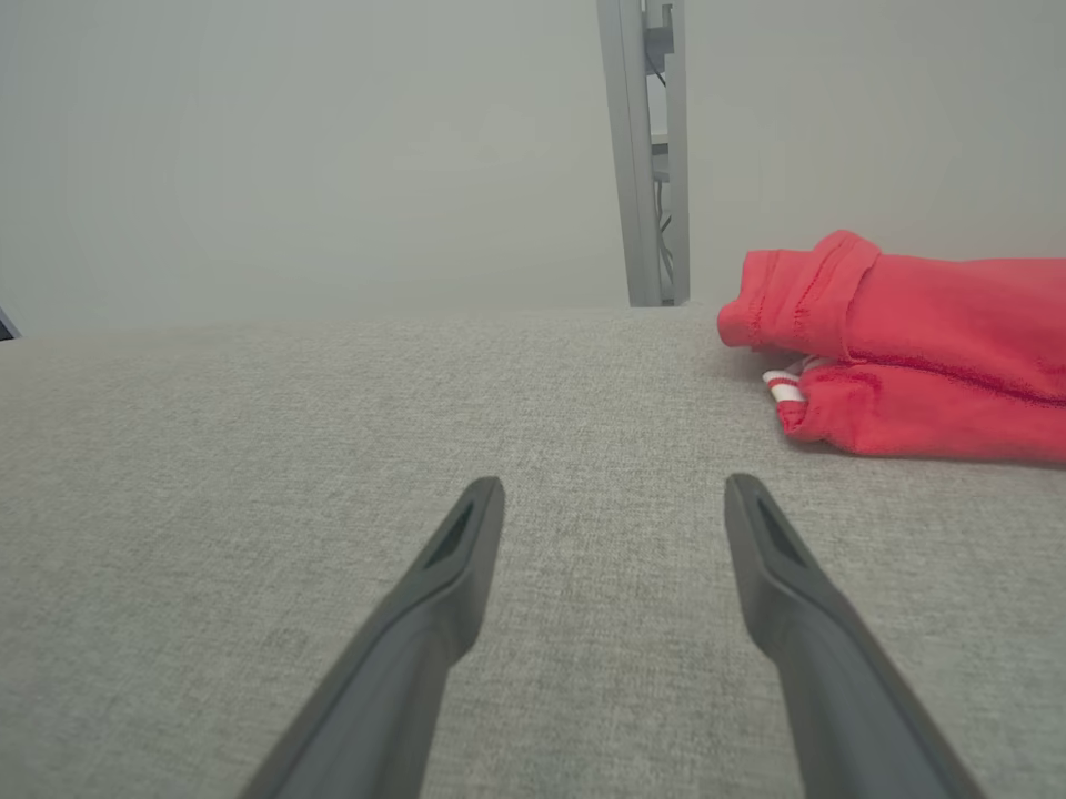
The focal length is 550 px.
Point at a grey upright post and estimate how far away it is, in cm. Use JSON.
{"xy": [642, 157], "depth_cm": 50.7}
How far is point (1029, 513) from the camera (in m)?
0.140
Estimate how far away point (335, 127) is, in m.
0.533
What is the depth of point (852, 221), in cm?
50.6
